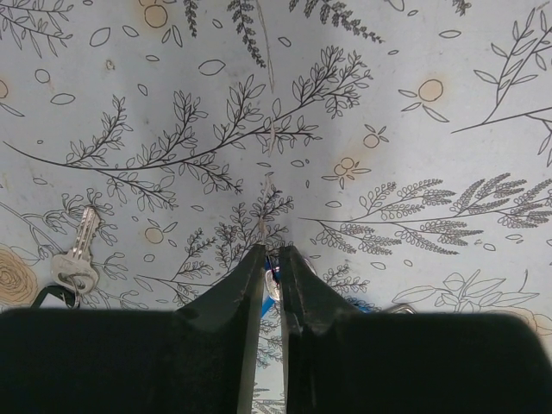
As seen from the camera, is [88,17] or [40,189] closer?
[88,17]

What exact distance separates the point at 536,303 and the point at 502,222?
4.7cm

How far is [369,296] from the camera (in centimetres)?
16.1

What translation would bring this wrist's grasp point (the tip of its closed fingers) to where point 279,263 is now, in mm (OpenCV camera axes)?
(5, 6, 9)

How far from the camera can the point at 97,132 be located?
0.471 ft

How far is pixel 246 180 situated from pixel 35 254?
0.400 ft

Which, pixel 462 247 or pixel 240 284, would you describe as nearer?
pixel 240 284

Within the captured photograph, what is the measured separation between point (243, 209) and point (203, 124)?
4.0 centimetres

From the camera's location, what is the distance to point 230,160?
142 millimetres

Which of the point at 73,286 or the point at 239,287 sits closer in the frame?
the point at 239,287

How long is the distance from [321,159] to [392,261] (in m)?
0.058

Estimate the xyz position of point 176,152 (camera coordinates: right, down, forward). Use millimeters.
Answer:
(-44, -25, 143)

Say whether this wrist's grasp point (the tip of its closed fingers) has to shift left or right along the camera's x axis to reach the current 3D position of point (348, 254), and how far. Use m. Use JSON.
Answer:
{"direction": "right", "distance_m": 0.036}

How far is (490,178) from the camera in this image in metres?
0.133

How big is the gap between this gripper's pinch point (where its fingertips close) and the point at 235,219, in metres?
0.022

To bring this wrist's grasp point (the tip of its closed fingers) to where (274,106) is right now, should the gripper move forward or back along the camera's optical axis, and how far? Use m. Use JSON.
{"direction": "back", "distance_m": 0.018}

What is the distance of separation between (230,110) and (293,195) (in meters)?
0.043

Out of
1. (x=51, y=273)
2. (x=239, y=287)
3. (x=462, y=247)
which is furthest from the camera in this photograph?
(x=51, y=273)

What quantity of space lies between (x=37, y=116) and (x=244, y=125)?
0.300 ft

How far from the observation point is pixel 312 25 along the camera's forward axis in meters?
0.119

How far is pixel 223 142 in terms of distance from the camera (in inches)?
5.49

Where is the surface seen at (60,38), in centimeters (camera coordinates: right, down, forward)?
(-8.6, -6.8, 13.0)

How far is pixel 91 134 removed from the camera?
14.5 centimetres

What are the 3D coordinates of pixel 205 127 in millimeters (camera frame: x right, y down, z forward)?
(-30, -35, 138)

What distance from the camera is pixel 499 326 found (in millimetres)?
33

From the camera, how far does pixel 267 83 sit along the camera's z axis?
12.9cm

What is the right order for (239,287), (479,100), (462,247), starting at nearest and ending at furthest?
(239,287), (479,100), (462,247)
